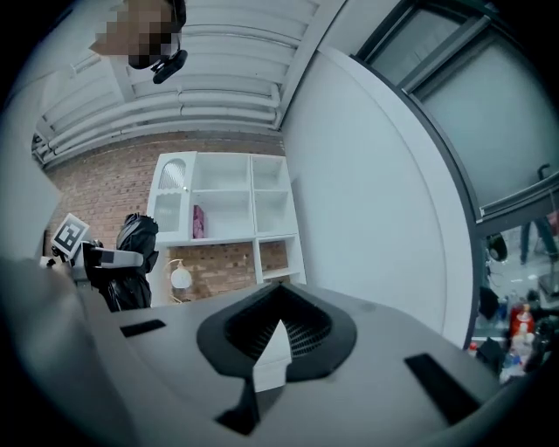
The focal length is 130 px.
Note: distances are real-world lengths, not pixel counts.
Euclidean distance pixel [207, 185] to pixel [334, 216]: 102.0cm
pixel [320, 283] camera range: 93.7cm
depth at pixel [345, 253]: 72.6cm
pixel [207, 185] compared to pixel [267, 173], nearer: pixel [207, 185]
